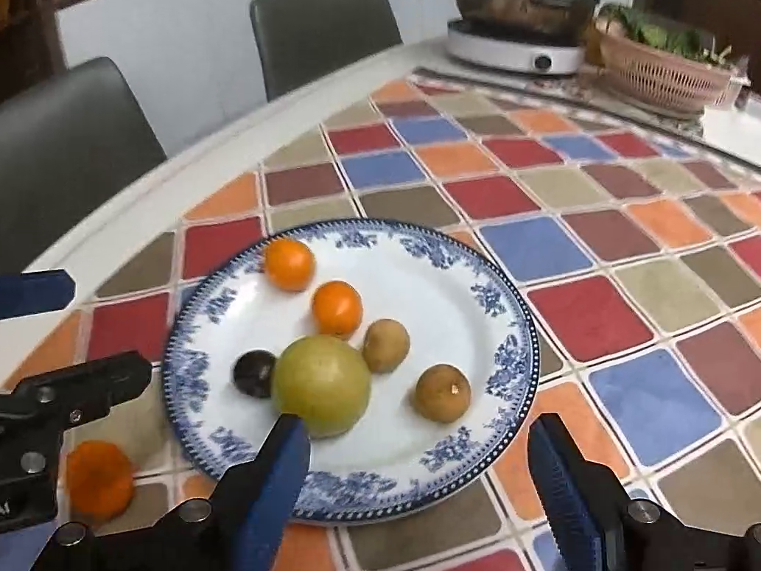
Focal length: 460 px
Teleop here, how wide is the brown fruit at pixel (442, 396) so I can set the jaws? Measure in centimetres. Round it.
3 cm
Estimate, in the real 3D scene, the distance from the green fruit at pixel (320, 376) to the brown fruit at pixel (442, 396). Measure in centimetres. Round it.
6 cm
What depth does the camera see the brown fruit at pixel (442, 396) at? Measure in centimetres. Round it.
21 cm
